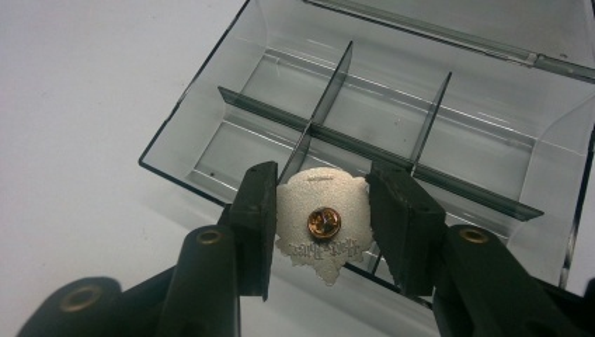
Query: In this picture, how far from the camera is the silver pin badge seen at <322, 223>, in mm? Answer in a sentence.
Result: Relative to the camera, the silver pin badge seen at <322, 223> sits at a depth of 97 mm.
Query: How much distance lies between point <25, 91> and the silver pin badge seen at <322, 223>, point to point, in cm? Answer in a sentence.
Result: The distance of point <25, 91> from the silver pin badge seen at <322, 223> is about 25.9 cm.
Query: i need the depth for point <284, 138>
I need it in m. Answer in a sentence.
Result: From the viewpoint of this photo, point <284, 138> is 0.189 m away.
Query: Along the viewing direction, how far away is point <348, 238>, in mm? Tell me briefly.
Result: Point <348, 238> sits 97 mm from the camera.
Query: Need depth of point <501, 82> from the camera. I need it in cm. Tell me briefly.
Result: Measured from the camera, point <501, 82> is 18.7 cm away.
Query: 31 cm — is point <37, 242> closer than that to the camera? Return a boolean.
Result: True
